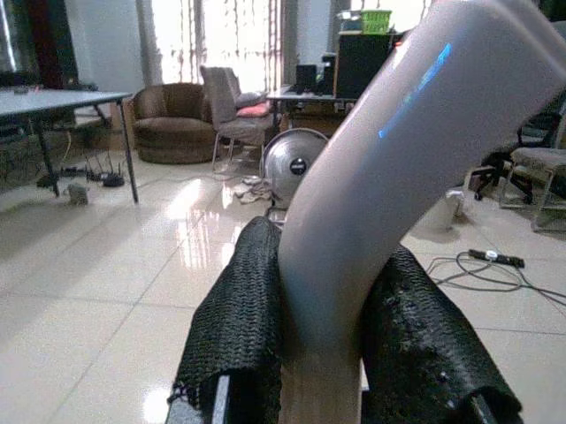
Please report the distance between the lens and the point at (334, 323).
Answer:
Roughly 0.072 metres from the viewpoint.
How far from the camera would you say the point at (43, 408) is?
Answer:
Roughly 0.899 metres.
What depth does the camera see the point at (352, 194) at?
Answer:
It's about 0.063 metres away.
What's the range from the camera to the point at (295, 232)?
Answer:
Roughly 0.071 metres from the viewpoint.
